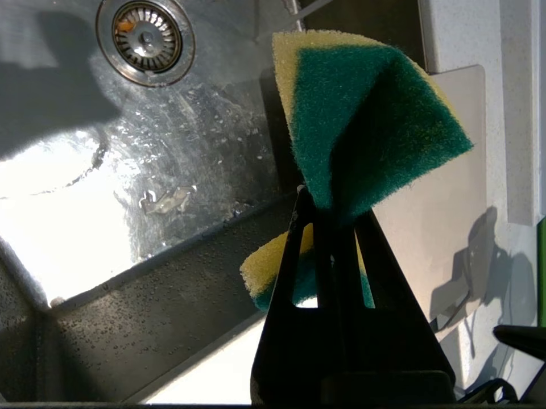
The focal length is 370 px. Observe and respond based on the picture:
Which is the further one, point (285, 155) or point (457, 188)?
point (285, 155)

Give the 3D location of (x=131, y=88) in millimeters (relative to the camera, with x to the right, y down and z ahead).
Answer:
(-171, -141, 466)

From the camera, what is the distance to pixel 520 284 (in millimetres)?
660

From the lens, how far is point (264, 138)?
1.874 ft

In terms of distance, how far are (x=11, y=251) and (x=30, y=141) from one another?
4.76 inches

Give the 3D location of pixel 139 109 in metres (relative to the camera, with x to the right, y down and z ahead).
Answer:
(-0.165, -0.118, 0.473)

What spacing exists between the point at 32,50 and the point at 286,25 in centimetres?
33.5

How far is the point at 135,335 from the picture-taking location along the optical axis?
1.241 ft

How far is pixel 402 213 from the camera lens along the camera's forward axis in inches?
17.05

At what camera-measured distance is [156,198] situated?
1.628ft

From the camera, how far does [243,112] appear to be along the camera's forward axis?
54.7cm

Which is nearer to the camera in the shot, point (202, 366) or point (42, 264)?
point (202, 366)

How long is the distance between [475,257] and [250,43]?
0.462m

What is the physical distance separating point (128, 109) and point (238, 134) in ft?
0.493

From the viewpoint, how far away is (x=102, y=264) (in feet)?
1.541

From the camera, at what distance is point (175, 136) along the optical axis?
0.500 meters

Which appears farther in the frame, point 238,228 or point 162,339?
point 238,228

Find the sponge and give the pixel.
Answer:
(365,119)
